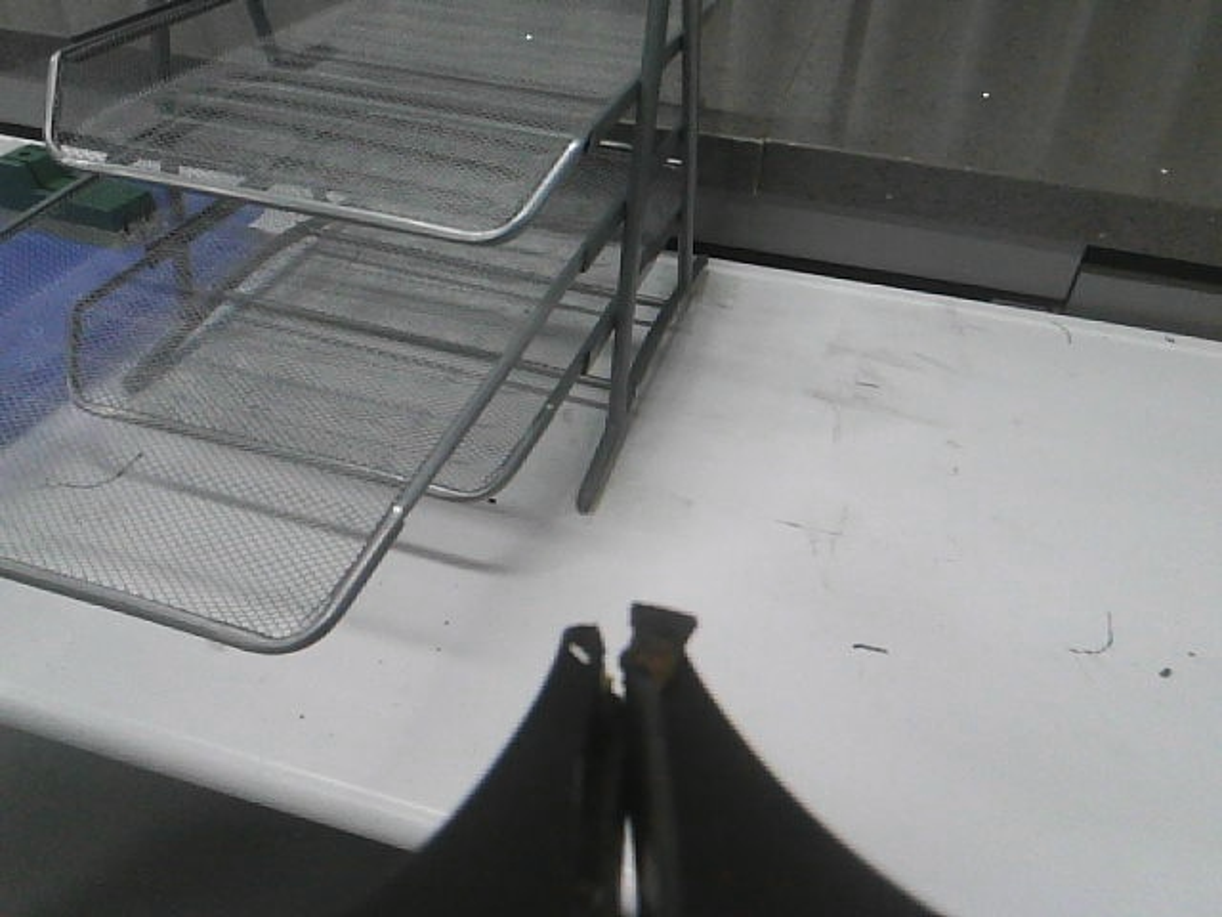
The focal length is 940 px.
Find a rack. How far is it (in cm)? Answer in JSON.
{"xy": [379, 297], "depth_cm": 62.2}
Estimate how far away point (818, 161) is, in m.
0.643
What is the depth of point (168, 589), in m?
0.434
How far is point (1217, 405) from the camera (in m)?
0.583
